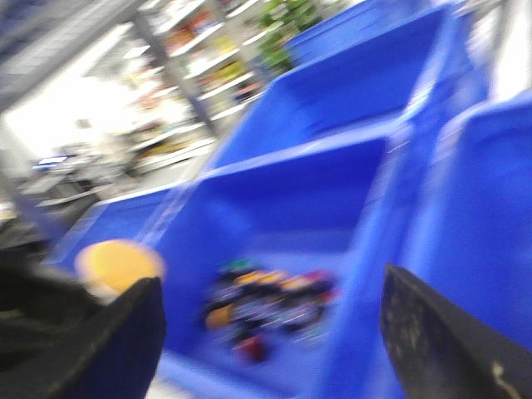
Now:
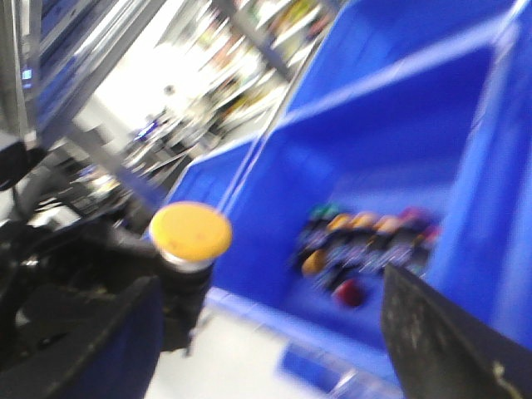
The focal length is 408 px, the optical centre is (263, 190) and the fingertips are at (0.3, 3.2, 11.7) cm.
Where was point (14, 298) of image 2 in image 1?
out of view
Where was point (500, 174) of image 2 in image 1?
[389, 247]
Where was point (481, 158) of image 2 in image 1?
[379, 231]
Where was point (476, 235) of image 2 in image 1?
[369, 297]
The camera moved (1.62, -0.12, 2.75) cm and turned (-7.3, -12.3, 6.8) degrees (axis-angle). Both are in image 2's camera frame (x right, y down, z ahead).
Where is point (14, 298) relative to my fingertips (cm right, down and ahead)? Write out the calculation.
In image 1: out of view, so can't triangulate
Depth by eye ~ 20.2 cm
Right of the camera = (x - centre x) * depth / focal length = (14 - 263) * 20.2 / 408 = -12.3 cm
Down from the camera = (y - centre y) * depth / focal length = (298 - 190) * 20.2 / 408 = 5.3 cm
Offset = (right, down, depth) - fingertips = (-12.3, 5.3, 20.2) - (0.3, 3.2, 11.7) = (-12.6, 2.1, 8.5) cm
Is that point where the fingertips would close? no
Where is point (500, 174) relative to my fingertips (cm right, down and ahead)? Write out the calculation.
In image 1: (389, 247)
Lens distortion: small
Without the rotation = (389, 247) rotated by (7.3, 12.3, -6.8) degrees = (495, 175)
Parallax in x = 495 - 500 = -5 px, too small to triangulate
Depth by eye ~ 30.5 cm
Right of the camera ~ 17.5 cm
Down from the camera ~ -1.1 cm
Offset = (right, down, depth) - fingertips = (17.5, -1.1, 30.5) - (0.3, 3.2, 11.7) = (17.2, -4.3, 18.8) cm
Is that point where the fingertips would close? no
